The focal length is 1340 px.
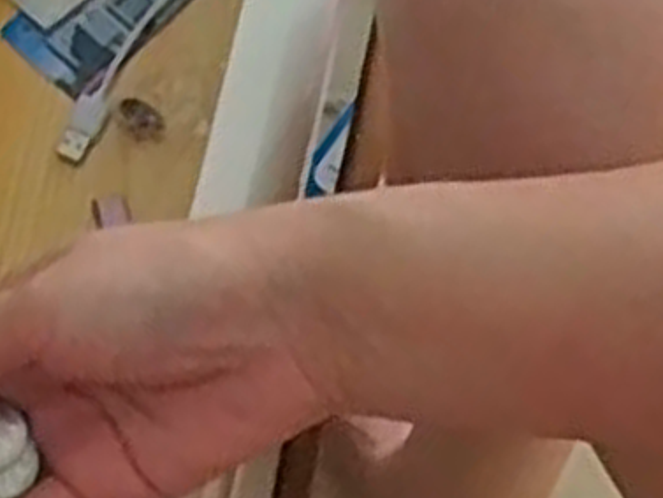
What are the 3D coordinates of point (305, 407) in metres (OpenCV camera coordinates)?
(-0.007, 0.040, 0.340)

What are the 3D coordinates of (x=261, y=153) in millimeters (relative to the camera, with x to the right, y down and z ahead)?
(-22, -30, 424)

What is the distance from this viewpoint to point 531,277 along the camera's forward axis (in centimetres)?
32.3

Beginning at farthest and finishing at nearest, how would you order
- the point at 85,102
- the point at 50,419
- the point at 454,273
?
the point at 85,102
the point at 50,419
the point at 454,273

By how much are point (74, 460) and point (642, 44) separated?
0.615 feet

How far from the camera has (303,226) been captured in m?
0.331

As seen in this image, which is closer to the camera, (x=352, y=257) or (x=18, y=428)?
(x=352, y=257)

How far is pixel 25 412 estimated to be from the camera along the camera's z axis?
0.367 metres

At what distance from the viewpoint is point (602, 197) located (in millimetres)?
328

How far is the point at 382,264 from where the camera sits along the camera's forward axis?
0.329m

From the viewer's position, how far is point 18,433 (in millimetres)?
365

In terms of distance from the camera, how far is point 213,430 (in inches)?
13.72

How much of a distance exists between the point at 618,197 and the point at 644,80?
45 mm

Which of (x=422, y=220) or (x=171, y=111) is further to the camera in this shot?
(x=171, y=111)

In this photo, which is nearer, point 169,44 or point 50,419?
point 50,419

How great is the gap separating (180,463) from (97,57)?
11.13 inches

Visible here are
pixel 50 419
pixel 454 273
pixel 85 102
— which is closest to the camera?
pixel 454 273

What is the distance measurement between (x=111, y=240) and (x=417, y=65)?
0.394 ft

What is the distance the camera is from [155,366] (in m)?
0.330

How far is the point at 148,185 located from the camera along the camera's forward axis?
581 mm

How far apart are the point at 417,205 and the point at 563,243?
3.7cm

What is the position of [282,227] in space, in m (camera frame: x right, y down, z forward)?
(-0.012, -0.005, 0.331)
